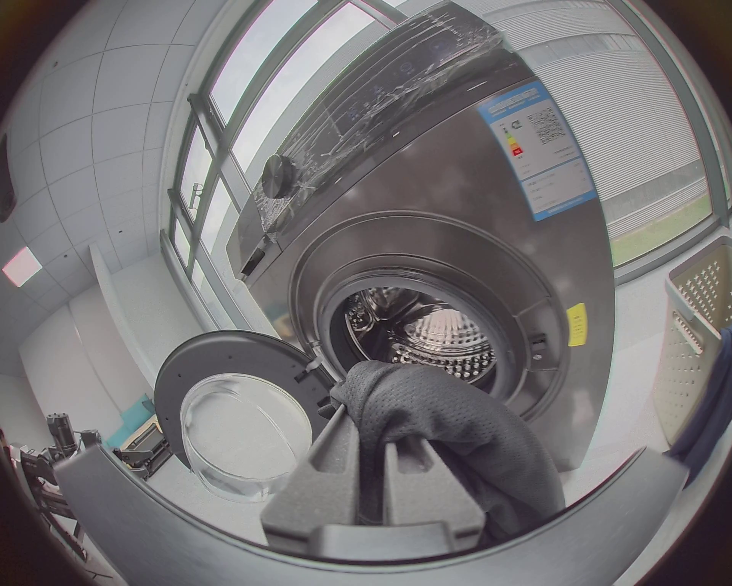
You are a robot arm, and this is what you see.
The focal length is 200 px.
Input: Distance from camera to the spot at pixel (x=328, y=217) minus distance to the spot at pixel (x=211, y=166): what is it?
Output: -110.8 cm.
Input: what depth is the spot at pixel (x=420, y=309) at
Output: 58.4 cm.
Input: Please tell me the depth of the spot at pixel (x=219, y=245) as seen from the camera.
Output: 191.7 cm.
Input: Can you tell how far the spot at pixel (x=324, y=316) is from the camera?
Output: 33.3 cm.
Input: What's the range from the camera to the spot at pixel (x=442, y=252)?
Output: 19.7 cm.
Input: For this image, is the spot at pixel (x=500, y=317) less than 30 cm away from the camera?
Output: Yes.
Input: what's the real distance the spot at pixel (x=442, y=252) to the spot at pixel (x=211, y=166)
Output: 221.6 cm.
